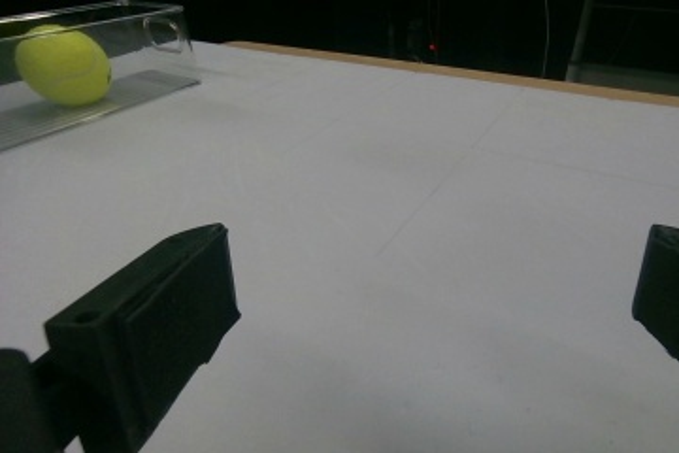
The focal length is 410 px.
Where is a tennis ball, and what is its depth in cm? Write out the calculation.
Position in the image: (59, 57)
Opposite edges: (42, 96), (86, 37)
Size in the image = √((86 - 42)² + (96 - 37)²) = 74 px
Physical size ≈ 5.8 cm
Distance = focal length · physical size / size in the image = 410 · 5.8 / 74 = 32.1 cm
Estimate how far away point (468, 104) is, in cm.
36.6
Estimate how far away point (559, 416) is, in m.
0.137
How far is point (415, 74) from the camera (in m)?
0.440
